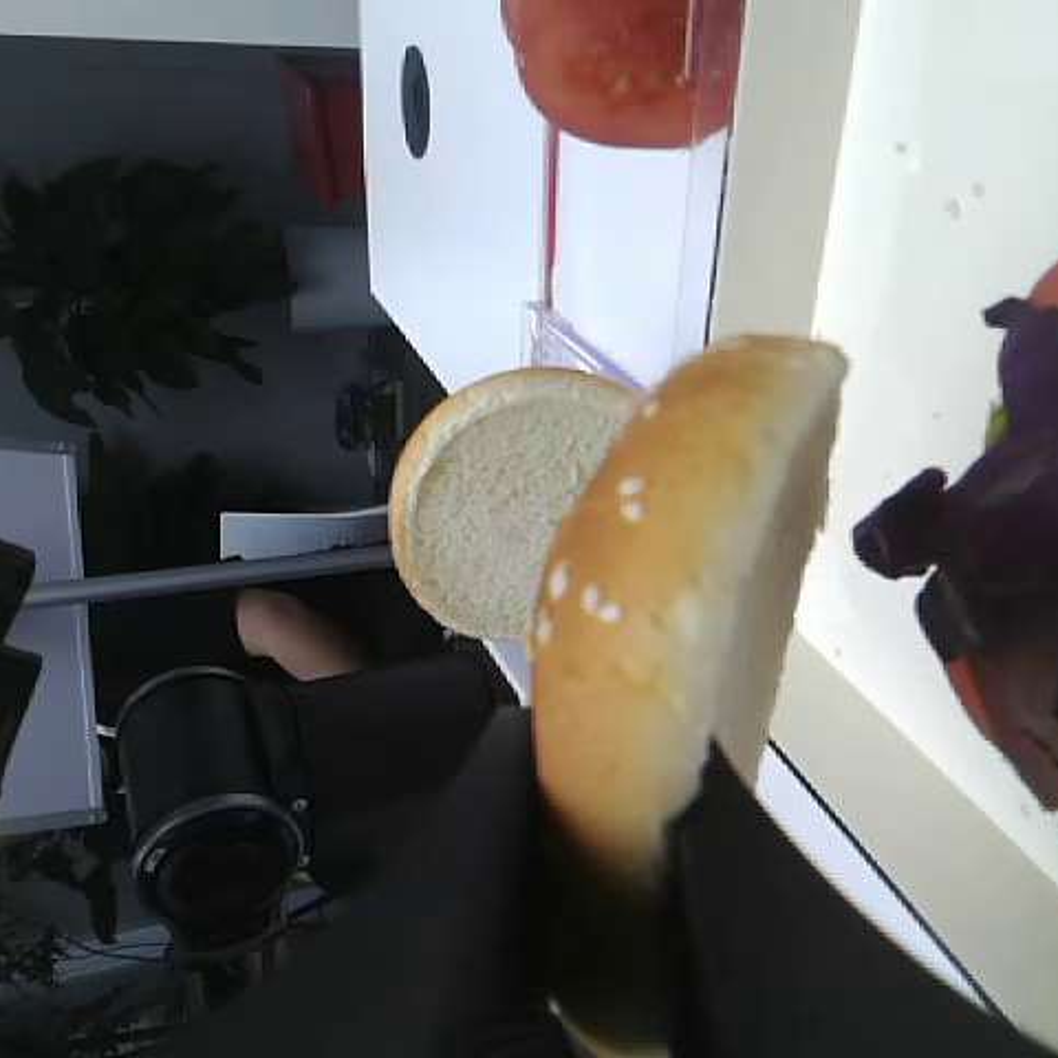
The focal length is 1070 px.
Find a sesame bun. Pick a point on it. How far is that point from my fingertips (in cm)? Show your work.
Where the fingertips would meet: at (601, 793), depth ≈ 11.9 cm
Sesame bun: at (664, 616), depth ≈ 8.9 cm
Forward = object depth - fingertip depth = 8.9 - 11.9 = -3.0 cm
Right of the fingertips ≈ 0.5 cm
Down from the fingertips ≈ -2.3 cm
Distance = √(forward² + right² + down²) = √((-3.0)² + 0.5² + (-2.3)²) = 3.8 cm
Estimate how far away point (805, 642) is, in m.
0.284
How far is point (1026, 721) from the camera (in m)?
0.166
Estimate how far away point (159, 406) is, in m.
3.197
